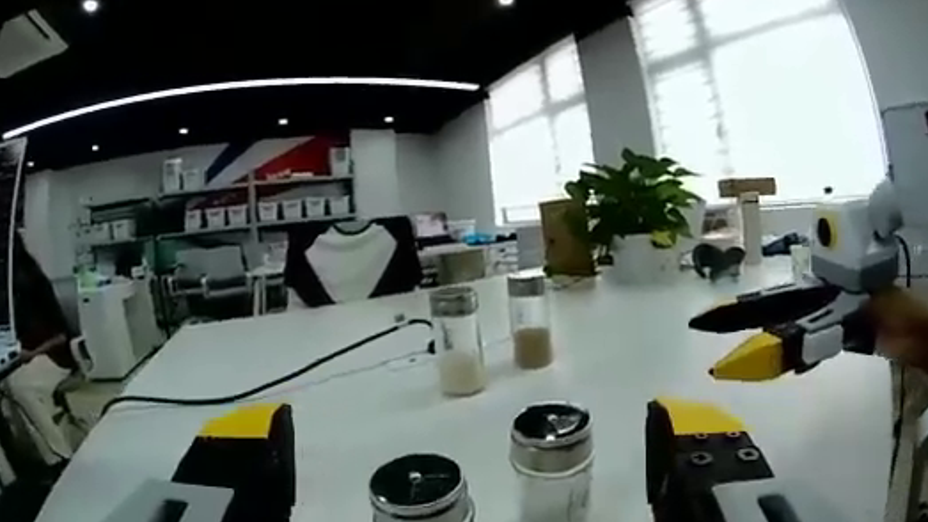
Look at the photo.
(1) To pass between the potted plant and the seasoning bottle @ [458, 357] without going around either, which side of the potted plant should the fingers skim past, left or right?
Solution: Left.
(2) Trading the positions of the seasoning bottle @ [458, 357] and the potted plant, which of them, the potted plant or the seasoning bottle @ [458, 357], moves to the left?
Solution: The potted plant.
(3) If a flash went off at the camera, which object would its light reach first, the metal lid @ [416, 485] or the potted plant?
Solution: The metal lid.
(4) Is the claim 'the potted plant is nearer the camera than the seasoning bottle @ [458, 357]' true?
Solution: No.
